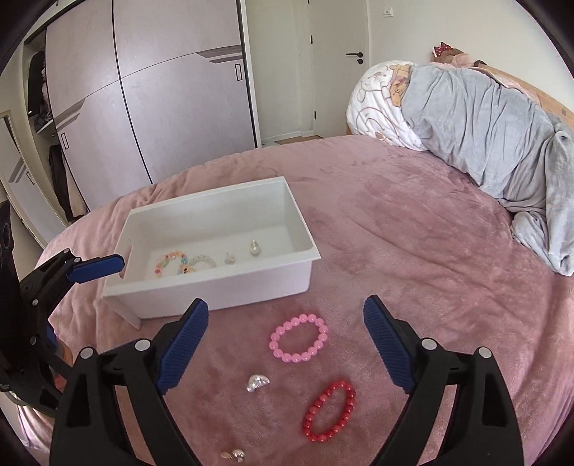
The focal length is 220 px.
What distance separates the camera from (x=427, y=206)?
46.6cm

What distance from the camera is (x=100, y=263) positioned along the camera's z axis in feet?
0.463

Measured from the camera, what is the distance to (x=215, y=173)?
21.04 inches

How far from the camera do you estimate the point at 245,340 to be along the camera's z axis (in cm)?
26.6

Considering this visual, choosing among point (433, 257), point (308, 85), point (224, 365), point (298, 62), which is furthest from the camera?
point (308, 85)

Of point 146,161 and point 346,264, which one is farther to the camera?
point 146,161

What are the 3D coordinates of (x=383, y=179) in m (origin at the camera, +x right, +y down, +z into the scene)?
(0.262, -0.162, 0.547)

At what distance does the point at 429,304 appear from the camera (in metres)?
0.274

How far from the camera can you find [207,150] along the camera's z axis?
156.2cm

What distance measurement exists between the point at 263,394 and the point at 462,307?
12.53 inches

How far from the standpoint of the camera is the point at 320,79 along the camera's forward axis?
1.884 metres

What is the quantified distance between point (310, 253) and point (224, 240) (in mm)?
212

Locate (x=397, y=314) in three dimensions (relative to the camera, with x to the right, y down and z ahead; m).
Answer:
(0.157, 0.109, 0.273)

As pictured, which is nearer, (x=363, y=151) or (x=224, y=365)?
(x=224, y=365)

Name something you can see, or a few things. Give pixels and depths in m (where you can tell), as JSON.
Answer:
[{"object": "multicolour bead bracelet", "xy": [171, 262]}, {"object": "white box", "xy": [215, 287], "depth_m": 0.254}, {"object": "clear bracelet", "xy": [204, 259]}, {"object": "red bead bracelet", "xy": [329, 410]}, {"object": "pink bead bracelet", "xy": [299, 342]}, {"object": "wardrobe", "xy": [144, 108], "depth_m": 1.112}]

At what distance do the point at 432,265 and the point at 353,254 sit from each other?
151 millimetres

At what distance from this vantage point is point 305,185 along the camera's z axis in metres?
0.520

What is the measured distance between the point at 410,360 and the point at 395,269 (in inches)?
12.09
